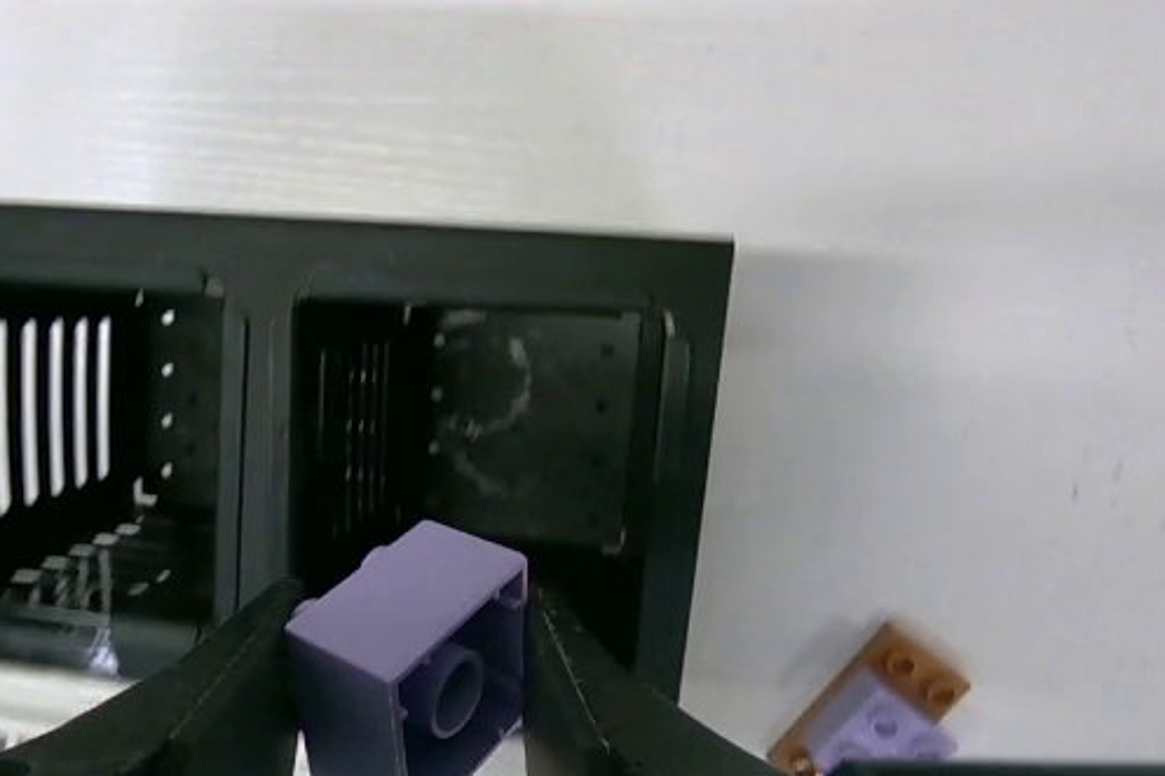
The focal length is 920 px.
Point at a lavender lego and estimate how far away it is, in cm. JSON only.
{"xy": [409, 659], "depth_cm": 12.4}
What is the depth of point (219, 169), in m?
0.318
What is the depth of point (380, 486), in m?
0.272
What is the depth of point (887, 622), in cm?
30.7
